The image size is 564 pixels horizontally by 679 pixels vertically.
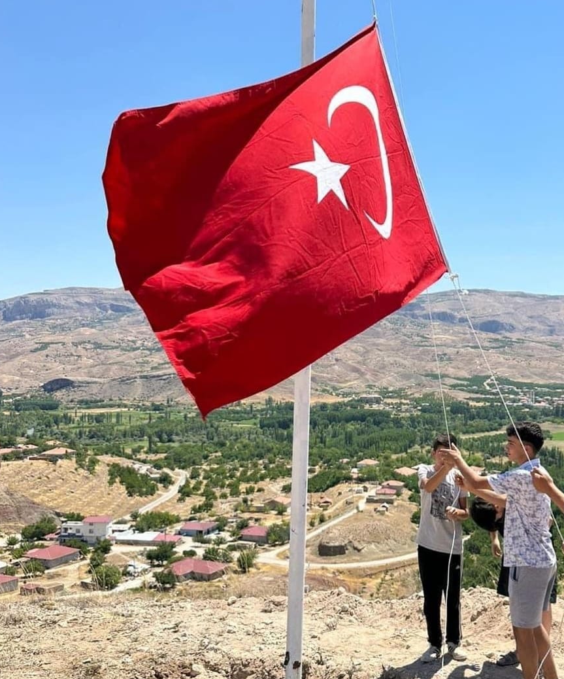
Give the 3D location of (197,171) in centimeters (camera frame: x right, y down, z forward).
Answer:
(-56, -110, 434)

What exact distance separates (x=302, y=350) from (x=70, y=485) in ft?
191

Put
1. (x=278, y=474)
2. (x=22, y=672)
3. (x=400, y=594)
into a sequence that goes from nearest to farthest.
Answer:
1. (x=22, y=672)
2. (x=400, y=594)
3. (x=278, y=474)

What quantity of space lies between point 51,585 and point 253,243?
25.2 meters

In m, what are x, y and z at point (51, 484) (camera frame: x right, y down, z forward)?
(-19.58, 12.28, 55.68)

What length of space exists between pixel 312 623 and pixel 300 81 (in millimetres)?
5215

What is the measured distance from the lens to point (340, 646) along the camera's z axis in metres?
6.07

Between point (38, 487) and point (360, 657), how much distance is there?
53441mm

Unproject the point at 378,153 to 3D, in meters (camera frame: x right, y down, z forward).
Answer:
(0.66, -1.27, 4.50)

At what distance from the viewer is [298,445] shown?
4.38 meters

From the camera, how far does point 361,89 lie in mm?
4511

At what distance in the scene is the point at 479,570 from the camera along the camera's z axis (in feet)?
52.4

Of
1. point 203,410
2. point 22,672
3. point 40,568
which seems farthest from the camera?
point 40,568

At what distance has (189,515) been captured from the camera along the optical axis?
5150cm

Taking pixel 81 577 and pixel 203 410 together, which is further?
pixel 81 577

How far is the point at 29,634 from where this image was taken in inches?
259

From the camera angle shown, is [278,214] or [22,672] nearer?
[278,214]

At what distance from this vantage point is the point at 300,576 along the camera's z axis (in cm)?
427

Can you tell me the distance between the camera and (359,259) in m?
4.19

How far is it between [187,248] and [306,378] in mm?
1156

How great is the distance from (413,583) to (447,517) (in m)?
14.8

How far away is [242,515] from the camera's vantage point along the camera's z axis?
50638 millimetres

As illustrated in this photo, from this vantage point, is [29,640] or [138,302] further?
[29,640]
